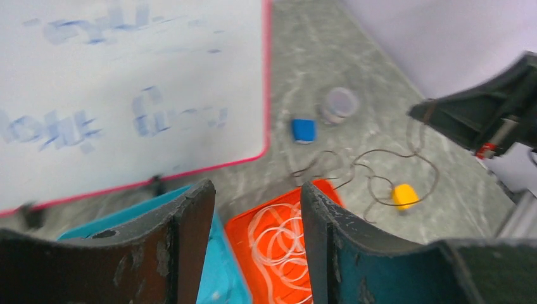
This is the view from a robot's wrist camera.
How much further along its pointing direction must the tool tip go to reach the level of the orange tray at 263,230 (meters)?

Approximately 0.095 m

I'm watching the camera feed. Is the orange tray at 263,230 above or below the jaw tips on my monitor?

Below

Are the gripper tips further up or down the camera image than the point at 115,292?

Up

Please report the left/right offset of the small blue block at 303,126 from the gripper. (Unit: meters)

0.068 m right

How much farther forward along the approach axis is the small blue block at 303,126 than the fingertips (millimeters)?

Approximately 278 mm

